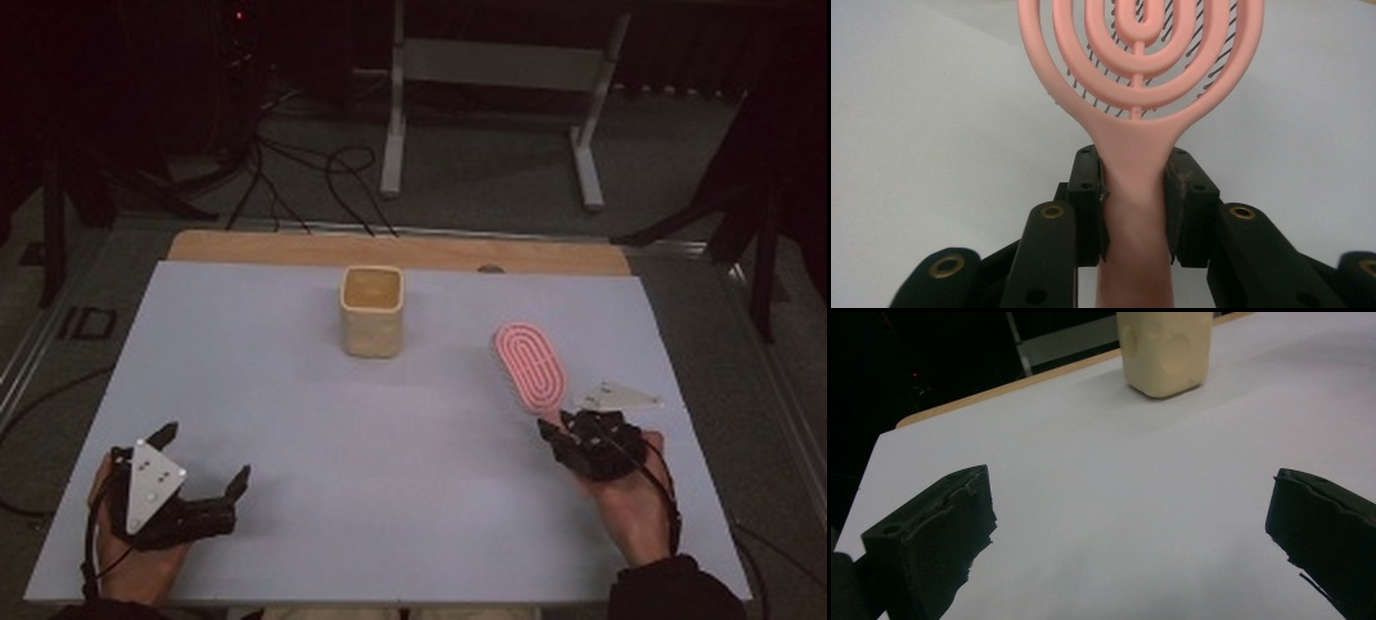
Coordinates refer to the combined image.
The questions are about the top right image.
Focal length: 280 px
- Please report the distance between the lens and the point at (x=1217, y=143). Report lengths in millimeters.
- It's roughly 190 mm from the lens.
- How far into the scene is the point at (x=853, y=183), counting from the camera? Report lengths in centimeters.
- Depth: 17.0 cm.
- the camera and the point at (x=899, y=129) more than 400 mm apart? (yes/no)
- No.
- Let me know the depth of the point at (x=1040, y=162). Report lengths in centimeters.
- 18.0 cm from the camera.
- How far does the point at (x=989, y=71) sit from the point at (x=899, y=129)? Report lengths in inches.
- Just about 2.9 in.
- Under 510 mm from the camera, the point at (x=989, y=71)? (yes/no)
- Yes.
